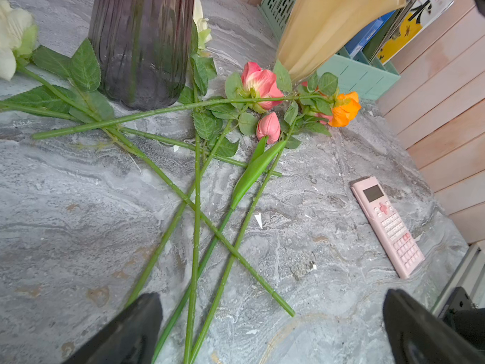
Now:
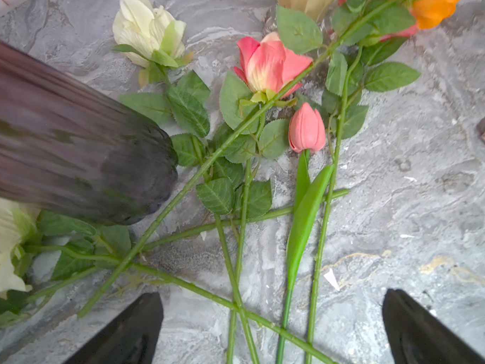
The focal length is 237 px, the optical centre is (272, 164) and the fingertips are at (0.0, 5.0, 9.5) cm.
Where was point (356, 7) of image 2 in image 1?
[309, 90]
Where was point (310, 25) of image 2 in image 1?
[288, 80]
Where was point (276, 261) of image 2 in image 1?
[224, 191]
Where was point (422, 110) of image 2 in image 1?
[326, 160]
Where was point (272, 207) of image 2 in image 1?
[232, 158]
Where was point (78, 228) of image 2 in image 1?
[83, 79]
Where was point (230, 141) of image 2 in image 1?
[225, 101]
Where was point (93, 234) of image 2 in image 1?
[88, 90]
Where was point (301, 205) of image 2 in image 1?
[254, 162]
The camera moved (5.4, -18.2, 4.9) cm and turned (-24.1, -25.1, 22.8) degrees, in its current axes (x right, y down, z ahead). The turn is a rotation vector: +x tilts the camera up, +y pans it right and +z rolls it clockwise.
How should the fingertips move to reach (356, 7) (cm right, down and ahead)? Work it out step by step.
Same point in image 1: (309, 90)
Lens distortion: small
Without the rotation = (309, 90) rotated by (24.1, 25.1, -22.8) degrees = (384, -116)
Shift in y = -116 - 7 = -123 px
Pixels from centre = -116 - 164 = -280 px
Depth = (focal length * move down - pixels from centre * move ahead) / shift = (237 * (-18.2) - (-280) * 4.9) / (-123) = (-4313.4 - (-1372)) / (-123) = -2941.4 / (-123) = 23.9 cm
Right of the camera ~ 8.5 cm
Down from the camera ~ -14.8 cm
From the fingertips = (right, down, depth) - fingertips = (8.5, -14.8, 23.9) - (0.0, 5.0, 9.5) = (8.5, -19.8, 14.4) cm
Would closing now pinch that exact spot? no
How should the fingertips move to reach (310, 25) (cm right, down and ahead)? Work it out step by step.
Same point in image 1: (288, 80)
Lens distortion: small
Without the rotation = (288, 80) rotated by (24.1, 25.1, -22.8) degrees = (347, -108)
Shift in y = -108 - 25 = -133 px
Pixels from centre = -108 - 164 = -272 px
Depth = (focal length * move down - pixels from centre * move ahead) / shift = (237 * (-18.2) - (-272) * 4.9) / (-133) = (-4313.4 - (-1332.8)) / (-133) = -2980.6 / (-133) = 22.4 cm
Right of the camera ~ 3.7 cm
Down from the camera ~ -12.3 cm
From the fingertips = (right, down, depth) - fingertips = (3.7, -12.3, 22.4) - (0.0, 5.0, 9.5) = (3.7, -17.3, 12.9) cm
Would closing now pinch that exact spot? no
